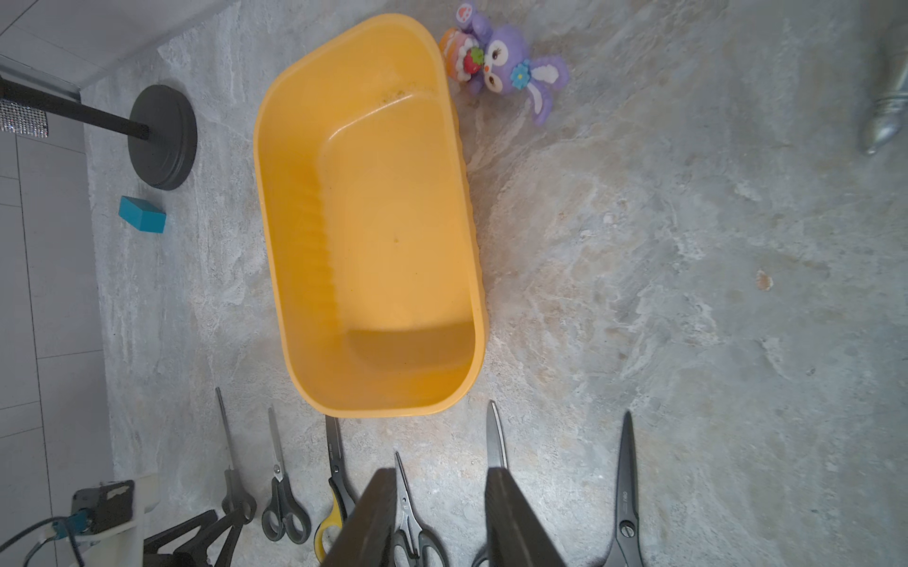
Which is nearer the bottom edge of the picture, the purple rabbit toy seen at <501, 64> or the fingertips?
The fingertips.

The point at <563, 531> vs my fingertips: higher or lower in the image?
Lower.

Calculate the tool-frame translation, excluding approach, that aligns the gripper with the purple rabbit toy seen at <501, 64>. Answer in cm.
3.9 cm right / 12.4 cm up.

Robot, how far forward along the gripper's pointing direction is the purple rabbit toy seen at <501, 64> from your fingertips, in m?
0.197 m.

